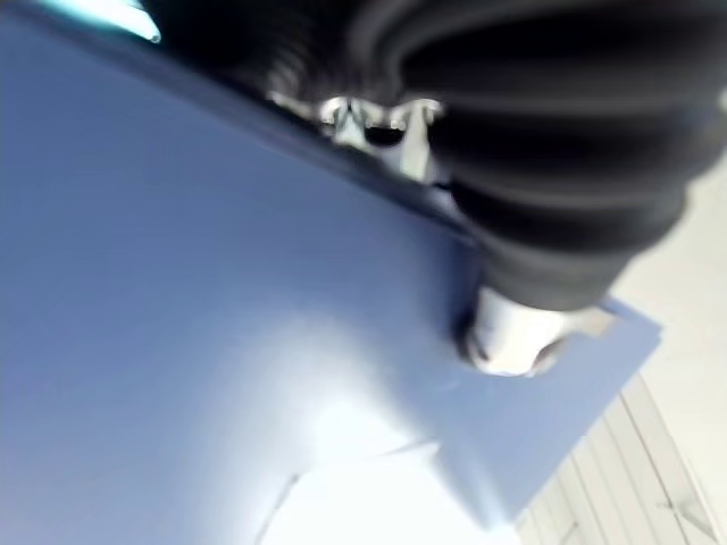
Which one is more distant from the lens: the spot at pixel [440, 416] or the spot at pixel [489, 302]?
spot at pixel [440, 416]
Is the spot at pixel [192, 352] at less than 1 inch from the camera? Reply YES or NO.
NO.
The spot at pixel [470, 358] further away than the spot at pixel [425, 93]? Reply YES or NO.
YES.
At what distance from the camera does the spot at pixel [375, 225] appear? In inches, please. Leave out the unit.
3.1
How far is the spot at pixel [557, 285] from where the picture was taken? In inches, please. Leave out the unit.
2.4
